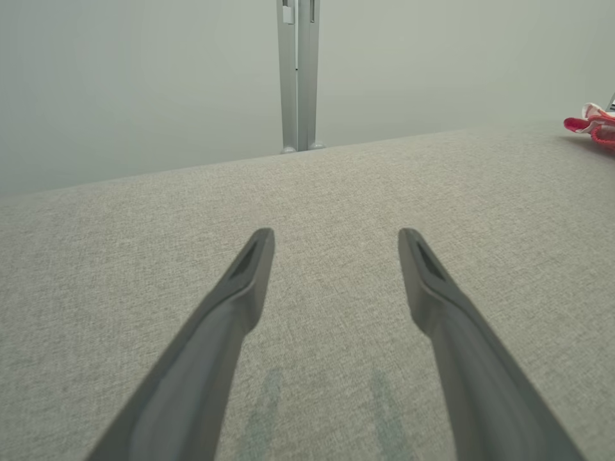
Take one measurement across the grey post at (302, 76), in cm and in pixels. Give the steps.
Actual span ~ 7.3 cm
Endpoints: (280, 76), (317, 76)
Span in the image = 317 - 280 = 37 px
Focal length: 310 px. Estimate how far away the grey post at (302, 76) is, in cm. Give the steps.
Distance = focal length * actual span / span in the image = 310 * 7.3 / 37 = 61.2 cm
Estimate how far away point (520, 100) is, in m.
0.846
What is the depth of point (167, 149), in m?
0.570
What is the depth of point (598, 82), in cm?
92.6
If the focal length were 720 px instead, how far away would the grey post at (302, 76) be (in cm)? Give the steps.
Distance = focal length * actual span / span in the image = 720 * 7.3 / 37 = 142.1 cm
